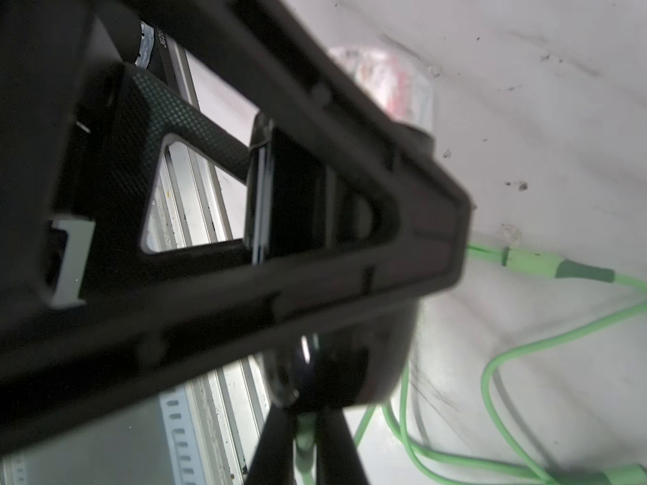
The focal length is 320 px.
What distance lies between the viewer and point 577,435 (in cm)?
16.5

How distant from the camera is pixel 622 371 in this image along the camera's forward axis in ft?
0.513

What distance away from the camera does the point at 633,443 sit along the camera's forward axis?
6.18 inches

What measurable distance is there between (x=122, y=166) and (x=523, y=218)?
179 millimetres

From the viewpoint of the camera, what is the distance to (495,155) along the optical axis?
0.171 meters

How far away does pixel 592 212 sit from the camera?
15.6 centimetres

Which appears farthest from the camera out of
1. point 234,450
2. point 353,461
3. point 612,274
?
point 234,450

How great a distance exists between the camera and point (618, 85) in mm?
149

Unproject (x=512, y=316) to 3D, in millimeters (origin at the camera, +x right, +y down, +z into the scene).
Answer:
(97, 35, 173)

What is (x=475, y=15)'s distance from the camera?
170 millimetres

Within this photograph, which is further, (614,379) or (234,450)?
(234,450)

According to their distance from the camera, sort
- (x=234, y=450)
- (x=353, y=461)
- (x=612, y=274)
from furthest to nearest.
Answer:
1. (x=234, y=450)
2. (x=612, y=274)
3. (x=353, y=461)

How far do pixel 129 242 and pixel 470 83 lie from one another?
179 millimetres

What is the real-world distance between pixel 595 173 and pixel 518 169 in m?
0.030

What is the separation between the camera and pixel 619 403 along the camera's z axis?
0.158m

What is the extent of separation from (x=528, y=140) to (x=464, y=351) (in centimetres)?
10.9

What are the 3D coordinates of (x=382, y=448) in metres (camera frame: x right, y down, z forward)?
(0.036, 0.119, 0.209)

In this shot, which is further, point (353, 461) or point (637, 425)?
point (637, 425)

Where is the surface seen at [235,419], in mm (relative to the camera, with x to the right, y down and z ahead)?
(-73, 134, 262)

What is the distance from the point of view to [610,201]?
15.3cm

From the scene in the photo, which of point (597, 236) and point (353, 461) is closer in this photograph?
point (353, 461)

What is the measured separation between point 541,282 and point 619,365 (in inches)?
1.72

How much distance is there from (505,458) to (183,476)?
26.5 cm
